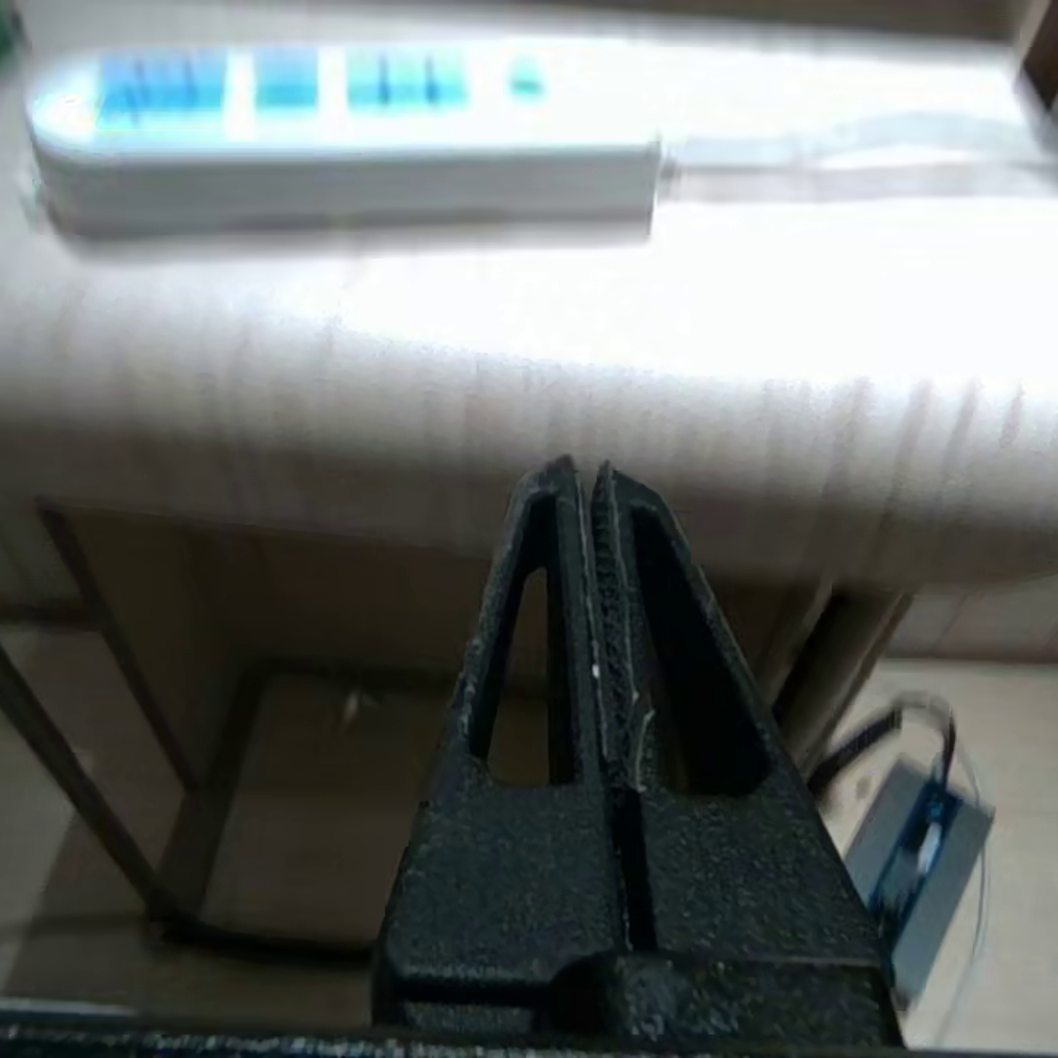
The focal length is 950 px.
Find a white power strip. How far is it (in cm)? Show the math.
Pixel: (225, 137)
Endpoints: (34, 144), (653, 128)
Size in the image = sqrt((653 - 34)^2 + (144 - 128)^2) = 619 px
Physical size: about 16.4 cm
Depth = focal length * physical size / size in the image = 950 * 16.4 / 619 = 25.2 cm
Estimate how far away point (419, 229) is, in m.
0.265
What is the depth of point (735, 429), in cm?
24.8
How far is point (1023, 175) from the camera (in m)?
0.315
